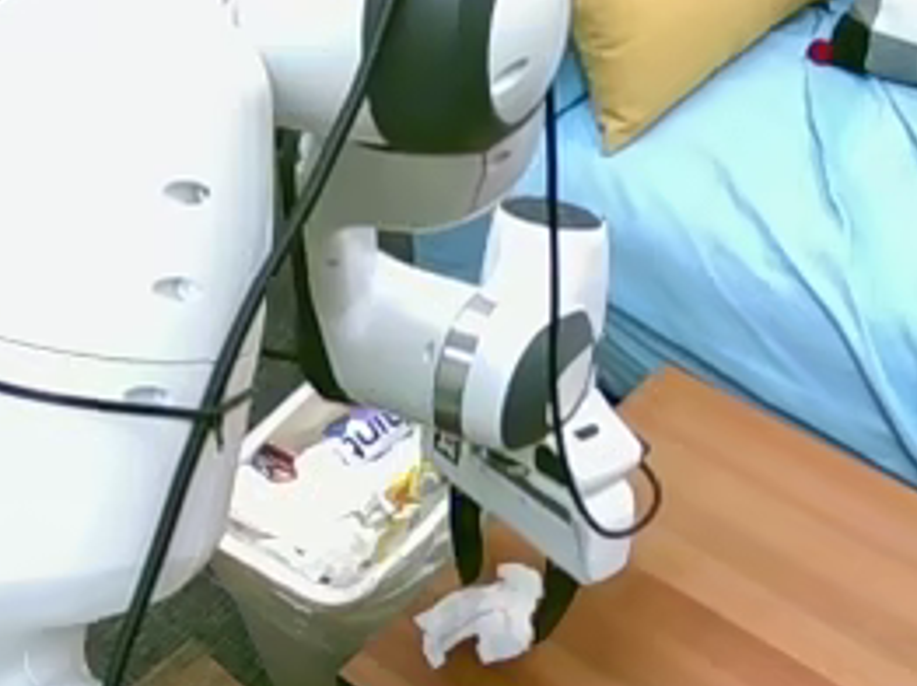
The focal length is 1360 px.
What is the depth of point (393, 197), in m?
0.665
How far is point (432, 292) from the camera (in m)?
0.849
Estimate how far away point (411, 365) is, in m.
0.836
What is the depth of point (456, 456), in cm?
104.6
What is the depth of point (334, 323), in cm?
82.9
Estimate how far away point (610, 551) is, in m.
0.964
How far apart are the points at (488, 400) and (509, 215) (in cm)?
13.3
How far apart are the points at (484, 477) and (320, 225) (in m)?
0.326
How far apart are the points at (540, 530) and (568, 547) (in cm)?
3.0
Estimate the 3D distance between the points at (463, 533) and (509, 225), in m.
0.300
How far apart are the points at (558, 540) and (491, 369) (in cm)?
19.9
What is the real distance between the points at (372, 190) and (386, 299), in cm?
17.6
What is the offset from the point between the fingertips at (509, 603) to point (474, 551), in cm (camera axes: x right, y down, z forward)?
-2.8, -4.2, 0.4
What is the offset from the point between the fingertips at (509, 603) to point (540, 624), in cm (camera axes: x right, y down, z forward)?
2.5, 1.1, -4.6
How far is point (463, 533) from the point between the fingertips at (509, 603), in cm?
6.7
